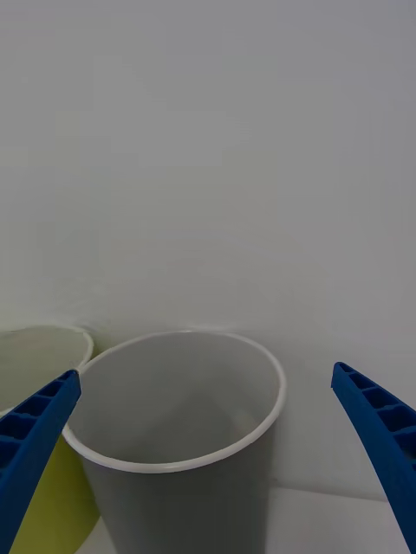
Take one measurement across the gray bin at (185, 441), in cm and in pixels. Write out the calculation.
True span: about 15.7 cm
Edge pixels: (68, 442), (271, 442)
Span in the image = 271 - 68 = 203 px
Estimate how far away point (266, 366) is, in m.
0.349
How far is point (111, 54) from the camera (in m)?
0.338
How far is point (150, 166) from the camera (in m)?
0.366
